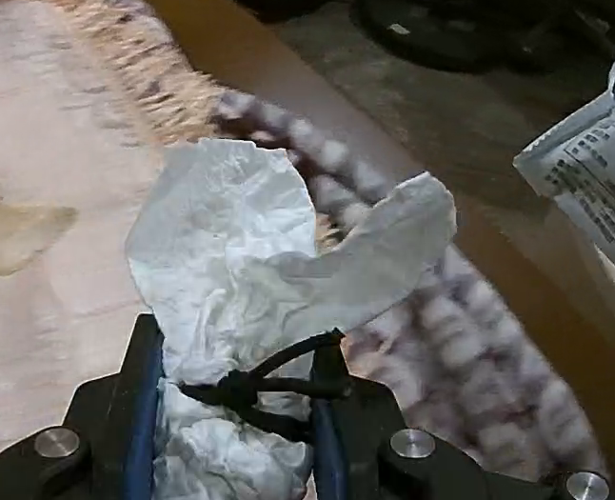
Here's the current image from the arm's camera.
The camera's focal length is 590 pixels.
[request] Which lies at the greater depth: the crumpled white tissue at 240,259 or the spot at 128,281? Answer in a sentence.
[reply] It would be the spot at 128,281.
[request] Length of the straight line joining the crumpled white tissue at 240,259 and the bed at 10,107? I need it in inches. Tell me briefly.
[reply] Best guess: 9.3 inches.
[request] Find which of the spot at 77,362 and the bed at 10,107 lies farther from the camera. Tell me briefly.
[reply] The bed at 10,107, by depth.
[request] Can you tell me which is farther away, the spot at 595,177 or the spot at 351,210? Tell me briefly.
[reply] The spot at 351,210, I'd say.
